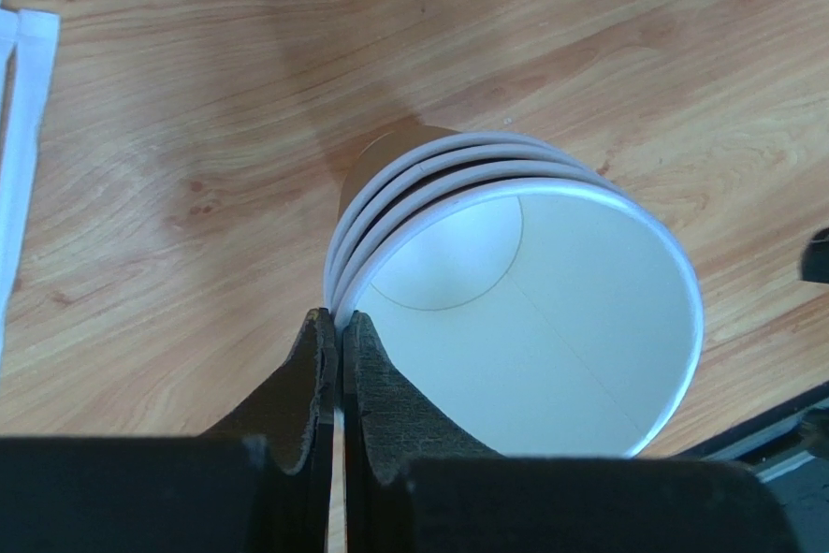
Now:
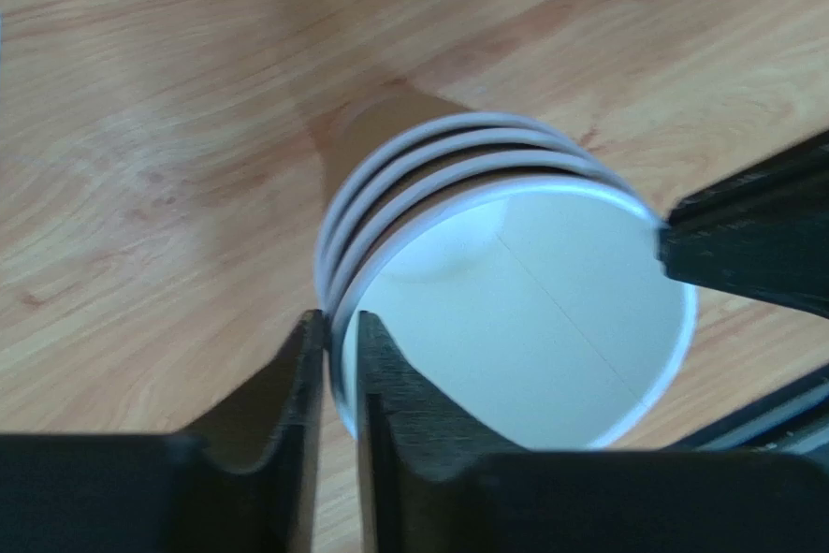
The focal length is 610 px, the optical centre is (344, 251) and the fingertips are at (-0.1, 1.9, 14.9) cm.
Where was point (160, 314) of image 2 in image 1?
[186, 319]
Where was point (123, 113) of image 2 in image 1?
[171, 122]
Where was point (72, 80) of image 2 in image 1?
[125, 86]
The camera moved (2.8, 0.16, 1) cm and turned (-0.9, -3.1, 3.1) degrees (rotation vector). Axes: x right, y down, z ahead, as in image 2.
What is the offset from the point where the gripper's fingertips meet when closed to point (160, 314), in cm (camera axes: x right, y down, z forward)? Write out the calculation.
Same point in image 1: (186, 319)
Lens distortion: small
Corrected for the turn = (186, 319) rotated by (0.9, 3.1, -3.1) degrees = (225, 316)
Parallax in x = 225 - 160 = 65 px
Pixels from centre = 225 - 344 = -119 px
Depth = (focal length · move right - pixels from centre · move ahead) / parallax = (610 · 2.8 - (-119) · 1) / 65 = (1708 - (-119)) / 65 = 1827 / 65 = 28.1 cm
Right of the camera = (x - centre x) · depth / focal length = (160 - 344) · 28.1 / 610 = -8.5 cm
Down from the camera = (y - centre y) · depth / focal length = (314 - 251) · 28.1 / 610 = 2.9 cm
Offset = (right, down, depth) - fingertips = (-8.5, 2.9, 28.1) - (-0.1, 1.9, 14.9) = (-8.4, 1.0, 13.2) cm
Is that point where the fingertips would close? no
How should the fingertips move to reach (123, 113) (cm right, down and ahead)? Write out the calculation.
Same point in image 1: (171, 122)
Lens distortion: small
Corrected for the turn = (171, 122) rotated by (0.9, 3.1, -3.1) degrees = (199, 122)
Parallax in x = 199 - 123 = 76 px
Pixels from centre = 199 - 344 = -145 px
Depth = (focal length · move right - pixels from centre · move ahead) / parallax = (610 · 2.8 - (-145) · 1) / 76 = (1708 - (-145)) / 76 = 1853 / 76 = 24.4 cm
Right of the camera = (x - centre x) · depth / focal length = (123 - 344) · 24.4 / 610 = -8.8 cm
Down from the camera = (y - centre y) · depth / focal length = (113 - 251) · 24.4 / 610 = -5.5 cm
Offset = (right, down, depth) - fingertips = (-8.8, -5.5, 24.4) - (-0.1, 1.9, 14.9) = (-8.7, -7.4, 9.5) cm
Is that point where the fingertips would close? no
